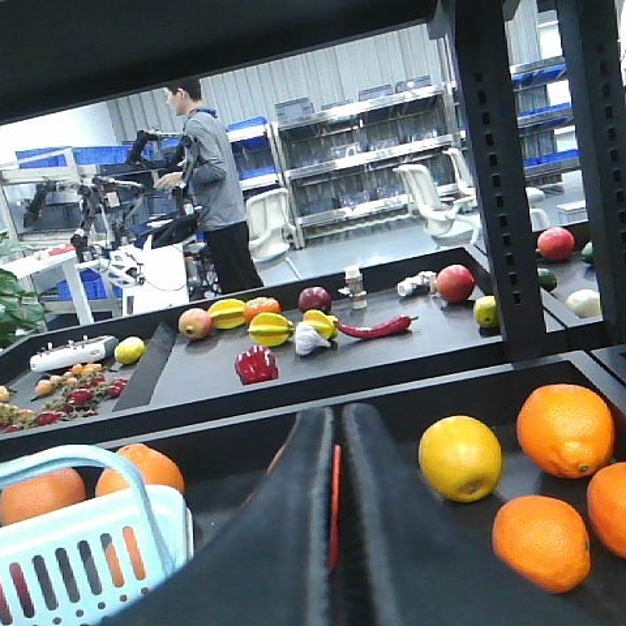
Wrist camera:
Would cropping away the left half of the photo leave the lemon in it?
Yes.
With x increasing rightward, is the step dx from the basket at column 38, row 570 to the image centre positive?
Yes.
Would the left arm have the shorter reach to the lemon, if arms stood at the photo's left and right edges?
No.
